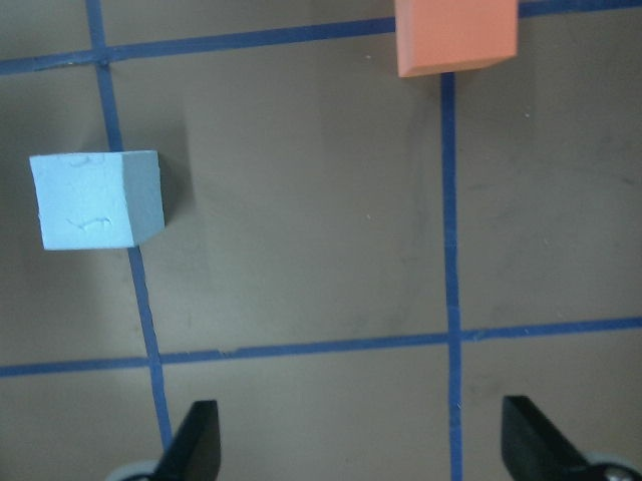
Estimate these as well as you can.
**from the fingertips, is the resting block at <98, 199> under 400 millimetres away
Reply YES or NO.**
YES

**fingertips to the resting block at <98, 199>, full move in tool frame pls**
left: 153 millimetres / up: 68 millimetres / forward: 140 millimetres

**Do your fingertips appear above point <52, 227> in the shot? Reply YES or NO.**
NO

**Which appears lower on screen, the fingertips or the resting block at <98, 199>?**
the fingertips

